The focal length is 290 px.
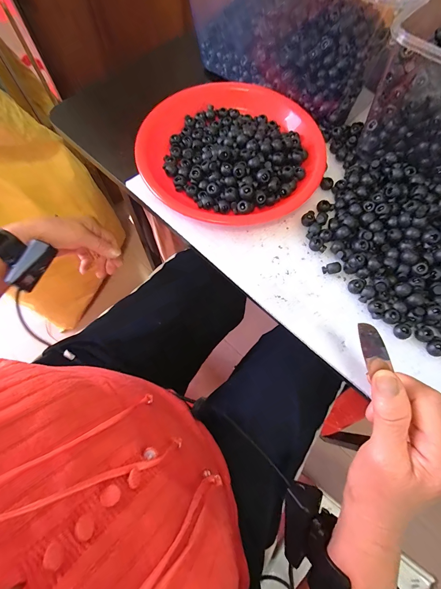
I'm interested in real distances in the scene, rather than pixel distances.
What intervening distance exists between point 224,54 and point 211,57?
2.3 centimetres

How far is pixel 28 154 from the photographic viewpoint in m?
0.679

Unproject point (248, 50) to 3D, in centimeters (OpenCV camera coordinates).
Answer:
(3.9, -33.8, 39.6)

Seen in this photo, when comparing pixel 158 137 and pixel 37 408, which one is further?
pixel 158 137

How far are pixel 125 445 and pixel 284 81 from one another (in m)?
0.460

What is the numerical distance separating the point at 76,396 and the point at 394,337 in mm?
305

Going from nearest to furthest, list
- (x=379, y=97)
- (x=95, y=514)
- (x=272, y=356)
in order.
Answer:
1. (x=95, y=514)
2. (x=379, y=97)
3. (x=272, y=356)

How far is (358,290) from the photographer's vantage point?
0.304m

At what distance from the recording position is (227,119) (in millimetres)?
384

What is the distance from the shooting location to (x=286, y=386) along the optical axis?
429mm

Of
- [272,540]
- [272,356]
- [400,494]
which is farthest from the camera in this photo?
[272,356]

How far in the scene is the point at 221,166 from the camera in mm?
335

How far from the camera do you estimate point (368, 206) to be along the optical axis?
326 millimetres

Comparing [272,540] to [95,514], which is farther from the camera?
[272,540]

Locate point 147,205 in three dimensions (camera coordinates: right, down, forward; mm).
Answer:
(-90, -109, 348)

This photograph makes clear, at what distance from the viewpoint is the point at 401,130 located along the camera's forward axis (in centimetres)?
31.0

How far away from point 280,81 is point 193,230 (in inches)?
9.49

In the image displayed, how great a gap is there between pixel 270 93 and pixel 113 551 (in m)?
0.501

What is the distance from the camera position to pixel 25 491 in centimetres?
17.1

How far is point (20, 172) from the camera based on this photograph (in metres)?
0.702

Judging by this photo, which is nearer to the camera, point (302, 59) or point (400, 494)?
point (400, 494)

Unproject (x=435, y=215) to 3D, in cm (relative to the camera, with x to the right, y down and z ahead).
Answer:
(22.4, -8.3, 29.8)

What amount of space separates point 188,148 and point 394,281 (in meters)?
0.291
